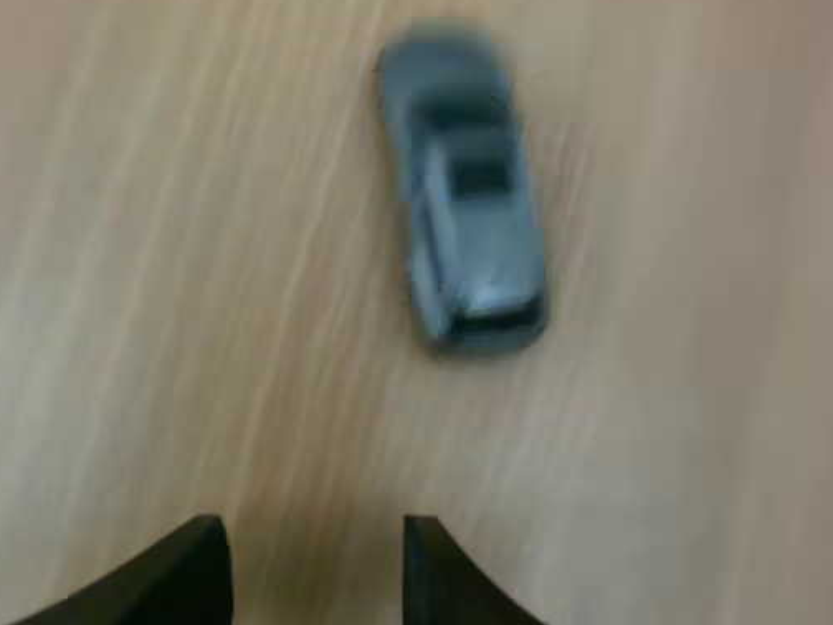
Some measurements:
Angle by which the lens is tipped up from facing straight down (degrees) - 12°
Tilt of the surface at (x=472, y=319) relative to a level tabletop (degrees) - 32°
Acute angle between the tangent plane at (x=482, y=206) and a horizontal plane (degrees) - 1°
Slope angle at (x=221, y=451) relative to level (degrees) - 0°
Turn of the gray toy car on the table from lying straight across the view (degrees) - 81°
